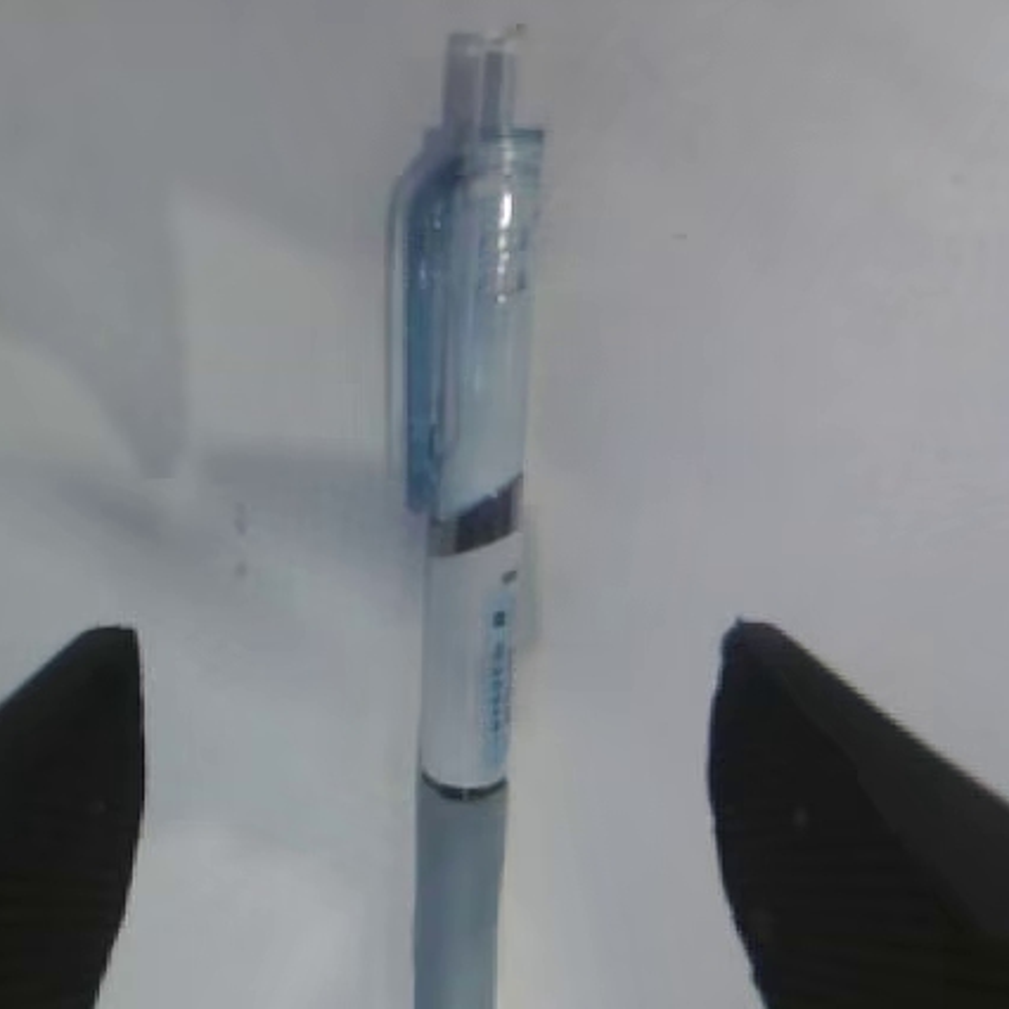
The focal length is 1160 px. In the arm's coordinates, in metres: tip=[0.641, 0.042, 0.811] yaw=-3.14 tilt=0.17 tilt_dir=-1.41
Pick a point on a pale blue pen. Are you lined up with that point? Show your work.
Pale blue pen: at (472, 515)
Going straight down, the gripper lands at: (428, 614)
Gap right in the image ~ 0.005 m
Gap up in the image ~ 0.014 m
Image right, in the arm's axes = (cos(yaw), sin(yaw)) = (cos(-3.14), sin(-3.14)) = (-1.000, -0.002)
Image up, in the arm's axes = (-sin(yaw), cos(yaw)) = (0.002, -1.000)
Move = gap right * image right + gap up * image up = 0.005 * (-1.000, -0.002) + 0.014 * (0.002, -1.000) = (-0.005, -0.014) m
New position = tip + move = (0.641, 0.042) + (-0.005, -0.014) = (0.636, 0.028) m
Distance to move = sqrt((-0.005)**2 + (-0.014)**2) = 0.015 m
Lined up (within 0.02 m)? 0.015 < 0.02, so yes
